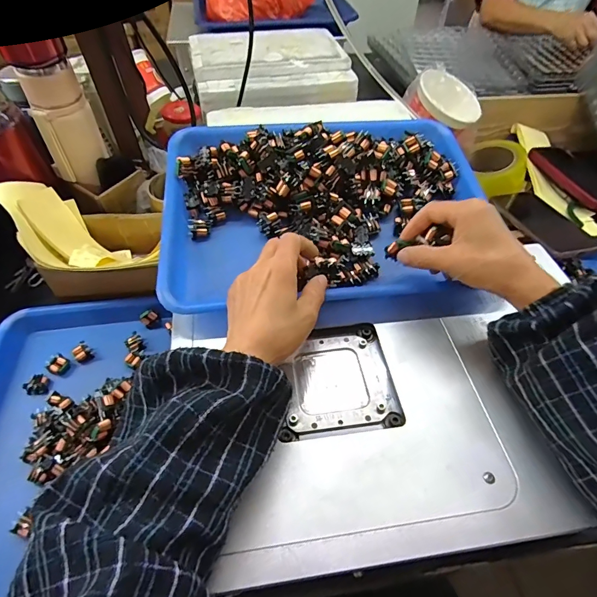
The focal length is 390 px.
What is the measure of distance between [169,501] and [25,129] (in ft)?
1.687

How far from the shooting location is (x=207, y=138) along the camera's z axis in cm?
44.9

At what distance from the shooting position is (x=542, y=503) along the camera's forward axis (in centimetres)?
25.4

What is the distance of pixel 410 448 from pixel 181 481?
162 millimetres

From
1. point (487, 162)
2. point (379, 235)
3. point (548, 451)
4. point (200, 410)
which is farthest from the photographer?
point (487, 162)

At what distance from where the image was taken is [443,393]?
1.016ft

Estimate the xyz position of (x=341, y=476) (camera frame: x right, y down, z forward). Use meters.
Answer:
(0.029, 0.122, 0.265)

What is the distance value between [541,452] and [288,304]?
20.7 centimetres

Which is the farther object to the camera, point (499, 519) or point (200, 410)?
point (499, 519)

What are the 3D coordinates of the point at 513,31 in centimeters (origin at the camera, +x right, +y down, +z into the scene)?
(62.9, -78.3, 113.9)

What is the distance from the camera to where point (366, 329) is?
0.351 meters

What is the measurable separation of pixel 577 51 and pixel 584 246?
2.658 feet

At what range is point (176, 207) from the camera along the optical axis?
39.2cm

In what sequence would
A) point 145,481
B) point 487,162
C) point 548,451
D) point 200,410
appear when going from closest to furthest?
point 145,481 → point 200,410 → point 548,451 → point 487,162

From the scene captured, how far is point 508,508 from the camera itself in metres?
0.253

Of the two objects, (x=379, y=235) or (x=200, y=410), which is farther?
(x=379, y=235)

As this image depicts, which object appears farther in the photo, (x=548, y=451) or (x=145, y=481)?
(x=548, y=451)

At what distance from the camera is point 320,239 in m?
0.365

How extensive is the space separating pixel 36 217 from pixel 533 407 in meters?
0.554

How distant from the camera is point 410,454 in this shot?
0.915ft

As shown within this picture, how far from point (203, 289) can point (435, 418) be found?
0.227 metres

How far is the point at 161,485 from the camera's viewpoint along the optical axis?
0.203 metres

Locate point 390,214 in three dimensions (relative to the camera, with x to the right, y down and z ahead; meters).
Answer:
(0.099, -0.091, 0.420)
